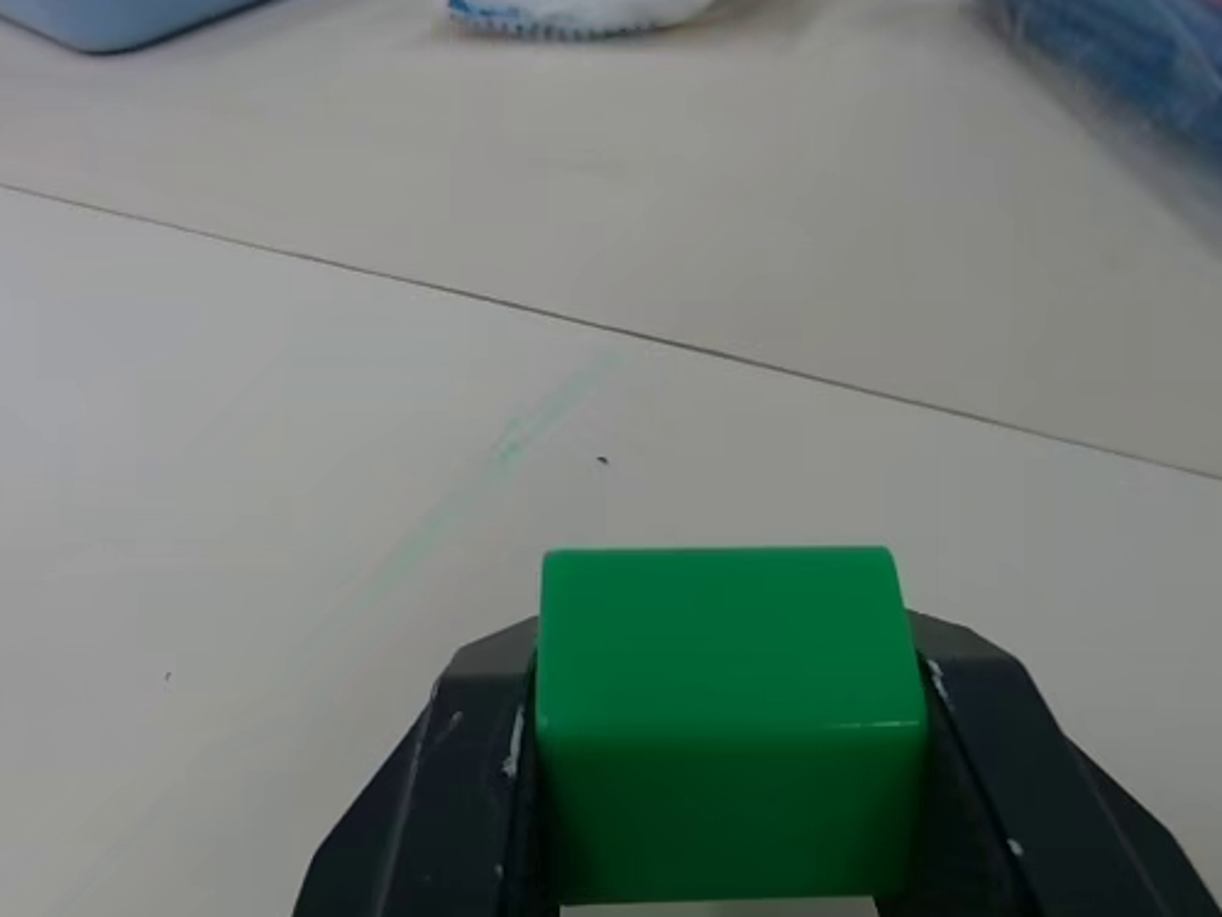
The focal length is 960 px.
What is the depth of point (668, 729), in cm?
6.9
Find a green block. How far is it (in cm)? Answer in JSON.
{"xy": [734, 707], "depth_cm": 7.0}
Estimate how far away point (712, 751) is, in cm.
6.9
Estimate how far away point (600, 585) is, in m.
0.078
